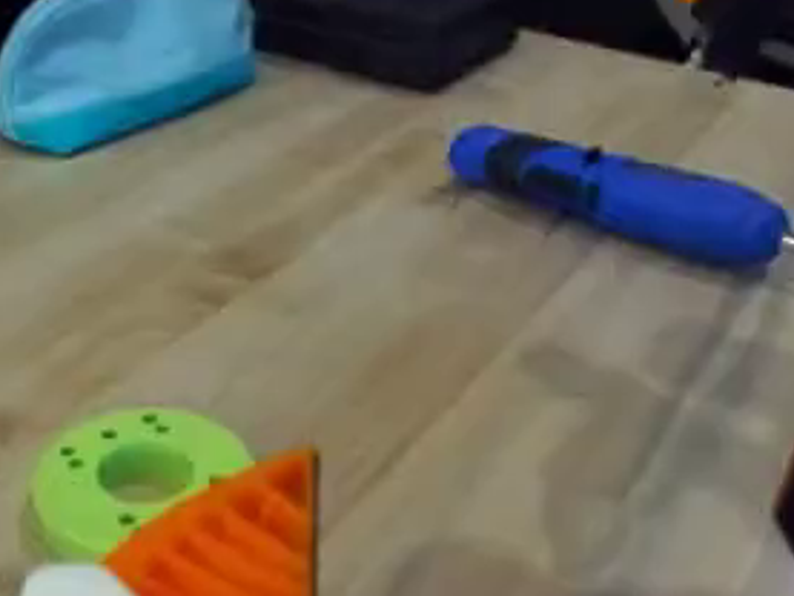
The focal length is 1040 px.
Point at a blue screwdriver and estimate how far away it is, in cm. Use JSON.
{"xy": [675, 210], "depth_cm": 58.3}
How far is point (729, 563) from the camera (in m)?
0.411
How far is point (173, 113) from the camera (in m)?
0.739
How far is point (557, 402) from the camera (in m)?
0.492
